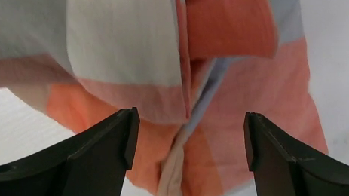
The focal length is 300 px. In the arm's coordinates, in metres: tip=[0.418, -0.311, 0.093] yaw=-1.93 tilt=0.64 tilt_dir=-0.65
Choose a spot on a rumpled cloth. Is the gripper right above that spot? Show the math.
Rumpled cloth: at (209, 37)
Spot straight below the gripper: (182, 103)
Offset right in the picture: about 0.015 m
Offset up in the picture: about 0.037 m
Picture right, in the arm's axes = (cos(yaw), sin(yaw)) = (cos(-1.93), sin(-1.93)) = (-0.352, -0.936)
Picture up, in the arm's axes = (-sin(yaw), cos(yaw)) = (0.936, -0.352)
Move = offset right * picture right + offset up * picture up = 0.015 * (-0.352, -0.936) + 0.037 * (0.936, -0.352) = (0.029, -0.027) m
Target = tip + move = (0.418, -0.311) + (0.029, -0.027) = (0.447, -0.338) m
Distance to move = sqrt(0.029^2 + (-0.027)^2) = 0.040 m
Lined up (within 0.02 m)? 0.040 >= 0.02, so no
